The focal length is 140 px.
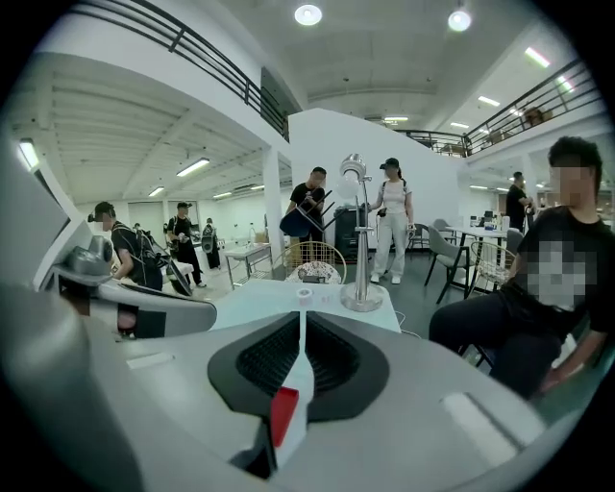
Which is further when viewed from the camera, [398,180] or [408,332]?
[398,180]

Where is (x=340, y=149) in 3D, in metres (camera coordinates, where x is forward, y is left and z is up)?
(2.800, -0.747, 2.012)

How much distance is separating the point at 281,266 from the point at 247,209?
3094mm

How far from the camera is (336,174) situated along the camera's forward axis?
290.8cm

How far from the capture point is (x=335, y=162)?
287.6 centimetres

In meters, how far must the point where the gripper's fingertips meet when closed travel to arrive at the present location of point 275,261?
2.603

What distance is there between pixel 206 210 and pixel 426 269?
6743mm

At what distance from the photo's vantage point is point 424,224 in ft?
8.294

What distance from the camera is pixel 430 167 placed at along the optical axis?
90.12 inches

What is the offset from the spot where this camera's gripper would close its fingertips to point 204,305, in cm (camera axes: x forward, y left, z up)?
(-0.2, 8.1, -0.1)

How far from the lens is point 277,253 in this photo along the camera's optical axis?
2758mm

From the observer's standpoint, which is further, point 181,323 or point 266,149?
point 266,149

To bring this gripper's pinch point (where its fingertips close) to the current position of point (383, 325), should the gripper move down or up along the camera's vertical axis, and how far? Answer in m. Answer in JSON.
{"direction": "down", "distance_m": 0.171}

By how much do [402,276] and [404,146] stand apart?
264.0 cm

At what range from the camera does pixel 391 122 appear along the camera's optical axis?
393.9 centimetres

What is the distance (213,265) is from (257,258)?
7.578 ft

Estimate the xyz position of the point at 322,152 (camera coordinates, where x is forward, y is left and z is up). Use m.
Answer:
(2.933, -0.361, 2.005)

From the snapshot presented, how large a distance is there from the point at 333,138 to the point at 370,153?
0.864 meters

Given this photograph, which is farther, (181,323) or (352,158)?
(352,158)

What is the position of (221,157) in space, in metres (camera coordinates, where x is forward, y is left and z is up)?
(2.927, 2.040, 2.053)

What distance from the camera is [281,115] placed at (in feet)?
9.970

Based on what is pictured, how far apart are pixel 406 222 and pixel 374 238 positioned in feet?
3.903

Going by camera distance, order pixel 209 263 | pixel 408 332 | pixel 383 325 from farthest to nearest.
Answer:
1. pixel 209 263
2. pixel 408 332
3. pixel 383 325

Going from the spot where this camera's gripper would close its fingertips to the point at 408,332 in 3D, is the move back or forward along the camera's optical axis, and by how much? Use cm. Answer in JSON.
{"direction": "forward", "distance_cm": 85.9}

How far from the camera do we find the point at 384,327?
1.068ft

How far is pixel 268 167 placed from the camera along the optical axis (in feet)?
8.536

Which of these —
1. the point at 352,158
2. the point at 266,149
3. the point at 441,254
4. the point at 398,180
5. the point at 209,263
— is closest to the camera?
the point at 352,158
